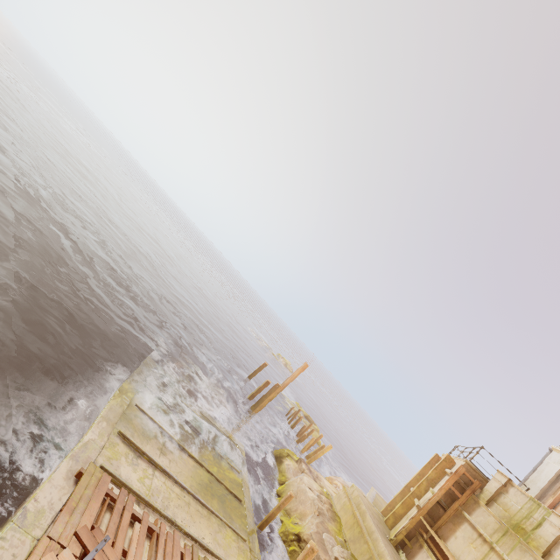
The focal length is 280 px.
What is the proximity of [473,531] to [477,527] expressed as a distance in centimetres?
28

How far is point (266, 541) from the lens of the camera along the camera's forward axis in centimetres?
1177

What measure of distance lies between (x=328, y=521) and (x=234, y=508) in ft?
17.0

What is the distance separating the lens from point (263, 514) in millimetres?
12773

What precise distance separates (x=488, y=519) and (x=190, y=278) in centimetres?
4399

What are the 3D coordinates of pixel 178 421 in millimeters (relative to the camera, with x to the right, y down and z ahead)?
(-4280, 5985, 11859)

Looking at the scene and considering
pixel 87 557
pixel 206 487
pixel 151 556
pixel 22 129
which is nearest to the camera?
pixel 87 557

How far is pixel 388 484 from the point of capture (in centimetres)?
5884

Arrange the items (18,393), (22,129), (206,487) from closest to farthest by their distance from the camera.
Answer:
(18,393)
(206,487)
(22,129)

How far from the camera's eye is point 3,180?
1723cm

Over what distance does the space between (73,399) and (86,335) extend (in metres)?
4.30

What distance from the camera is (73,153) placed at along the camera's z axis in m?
45.2

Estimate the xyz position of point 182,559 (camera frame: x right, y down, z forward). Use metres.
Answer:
(-2.40, 6.87, 6.88)

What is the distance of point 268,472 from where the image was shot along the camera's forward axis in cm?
1602

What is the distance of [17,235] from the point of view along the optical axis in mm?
13961

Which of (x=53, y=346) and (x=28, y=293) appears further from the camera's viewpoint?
(x=28, y=293)

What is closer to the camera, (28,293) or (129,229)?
(28,293)

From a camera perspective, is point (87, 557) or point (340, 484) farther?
point (340, 484)

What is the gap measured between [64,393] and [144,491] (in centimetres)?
413

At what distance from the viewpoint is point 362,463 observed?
167 ft

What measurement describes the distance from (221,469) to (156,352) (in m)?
8.08

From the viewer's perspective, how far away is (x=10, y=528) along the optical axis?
4668mm

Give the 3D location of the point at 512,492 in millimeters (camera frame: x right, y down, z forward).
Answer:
(9561, 8733, 11523)
